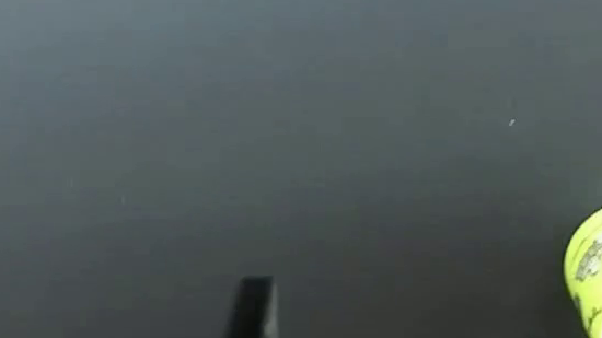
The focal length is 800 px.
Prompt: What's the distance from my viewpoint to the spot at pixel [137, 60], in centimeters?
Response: Close to 46.9 centimeters.

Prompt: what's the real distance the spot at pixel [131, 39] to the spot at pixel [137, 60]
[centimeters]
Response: About 1.2 centimeters.

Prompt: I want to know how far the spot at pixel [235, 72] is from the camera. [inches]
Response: Its depth is about 18.4 inches.

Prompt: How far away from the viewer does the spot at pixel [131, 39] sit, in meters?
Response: About 0.466 meters from the camera.

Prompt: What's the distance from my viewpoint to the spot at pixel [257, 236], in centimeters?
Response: Roughly 49.8 centimeters from the viewpoint.

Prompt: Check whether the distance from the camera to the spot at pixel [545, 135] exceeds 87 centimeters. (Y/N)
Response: N.

